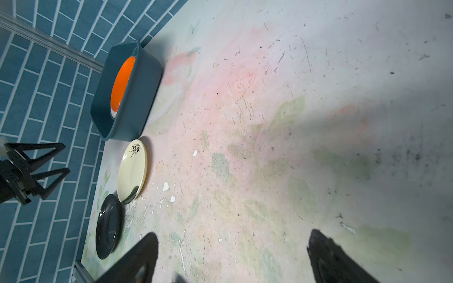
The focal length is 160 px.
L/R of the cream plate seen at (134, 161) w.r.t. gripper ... left
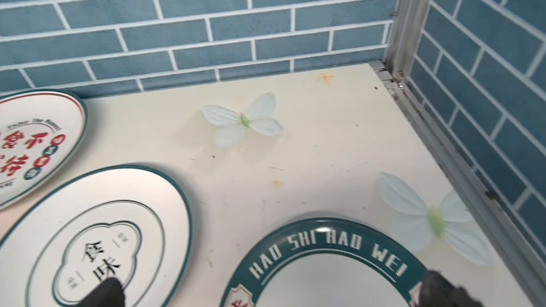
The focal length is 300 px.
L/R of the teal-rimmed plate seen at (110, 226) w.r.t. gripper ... left
